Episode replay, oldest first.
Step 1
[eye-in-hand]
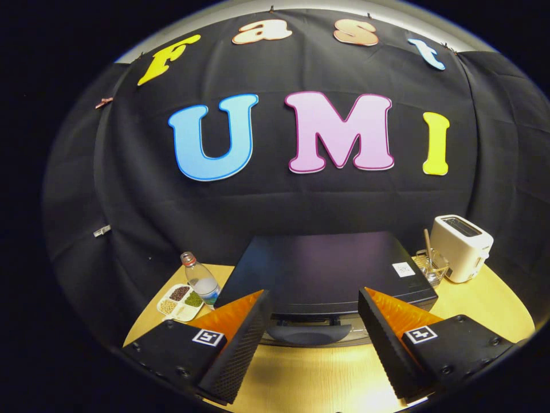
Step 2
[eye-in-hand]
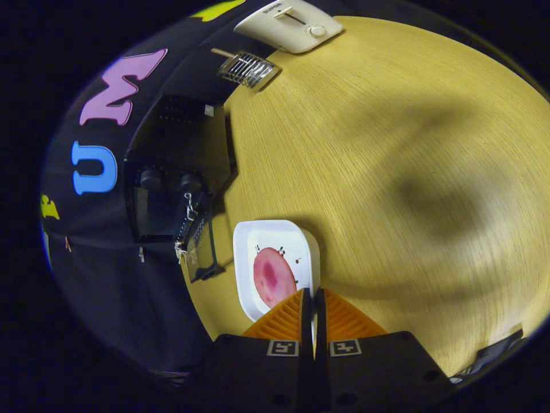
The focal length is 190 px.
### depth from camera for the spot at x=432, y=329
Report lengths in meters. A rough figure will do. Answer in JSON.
{"result_m": 0.08}

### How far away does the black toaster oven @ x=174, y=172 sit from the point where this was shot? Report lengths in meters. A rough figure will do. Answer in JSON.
{"result_m": 0.26}

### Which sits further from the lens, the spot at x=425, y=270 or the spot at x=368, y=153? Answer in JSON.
{"result": "spot at x=368, y=153"}

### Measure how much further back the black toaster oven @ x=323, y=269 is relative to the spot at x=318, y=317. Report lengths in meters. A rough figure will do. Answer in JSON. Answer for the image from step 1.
{"result_m": 0.09}

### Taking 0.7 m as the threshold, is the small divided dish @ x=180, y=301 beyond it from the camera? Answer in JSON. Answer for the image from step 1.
{"result": false}

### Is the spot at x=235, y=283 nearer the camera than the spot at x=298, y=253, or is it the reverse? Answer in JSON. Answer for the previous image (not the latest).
{"result": "spot at x=235, y=283"}

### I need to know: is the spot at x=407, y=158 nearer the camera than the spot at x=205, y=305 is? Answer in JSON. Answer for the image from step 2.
{"result": true}

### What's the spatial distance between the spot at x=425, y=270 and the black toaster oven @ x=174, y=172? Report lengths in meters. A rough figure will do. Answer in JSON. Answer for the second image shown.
{"result_m": 0.33}

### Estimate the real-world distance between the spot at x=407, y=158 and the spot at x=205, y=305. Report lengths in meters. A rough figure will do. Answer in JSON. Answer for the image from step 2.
{"result_m": 0.68}

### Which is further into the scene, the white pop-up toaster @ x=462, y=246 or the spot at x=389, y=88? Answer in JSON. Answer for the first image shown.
{"result": "spot at x=389, y=88"}

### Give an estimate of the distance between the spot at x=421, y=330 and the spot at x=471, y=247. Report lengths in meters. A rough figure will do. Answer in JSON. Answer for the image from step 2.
{"result_m": 0.10}

